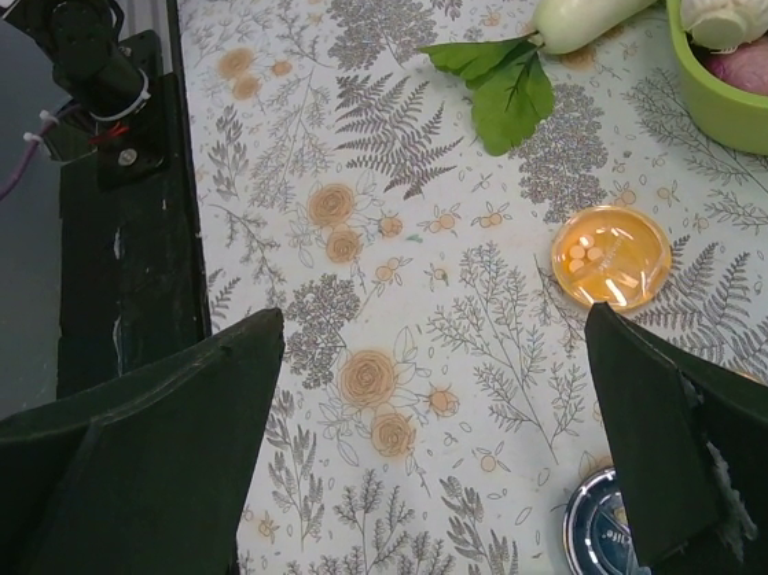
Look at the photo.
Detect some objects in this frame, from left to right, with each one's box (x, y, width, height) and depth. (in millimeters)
orange plastic lid: [552, 206, 120, 106], 354 mm
blue metal can: [563, 468, 87, 107], 287 mm

